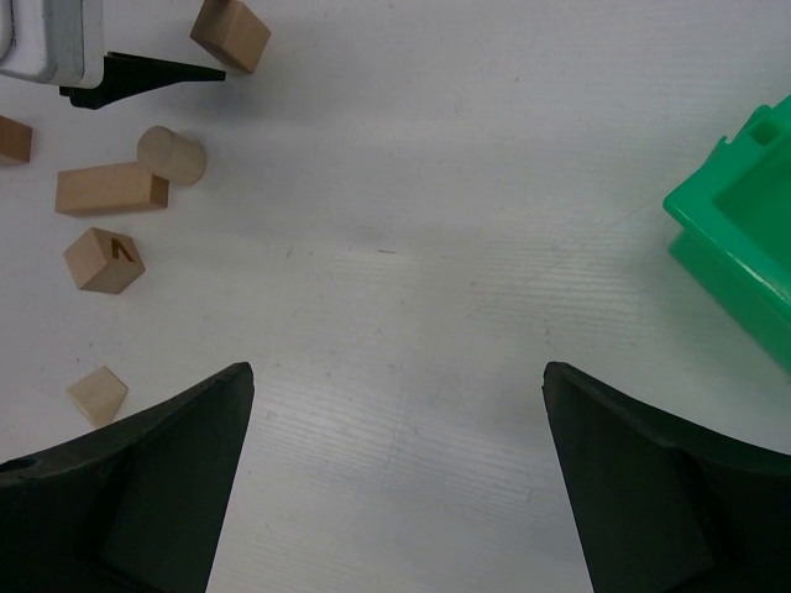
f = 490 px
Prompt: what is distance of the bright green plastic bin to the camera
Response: 14.8 cm

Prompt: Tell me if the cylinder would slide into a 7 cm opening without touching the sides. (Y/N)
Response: Y

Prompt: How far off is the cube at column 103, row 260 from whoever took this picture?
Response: 30.8 cm

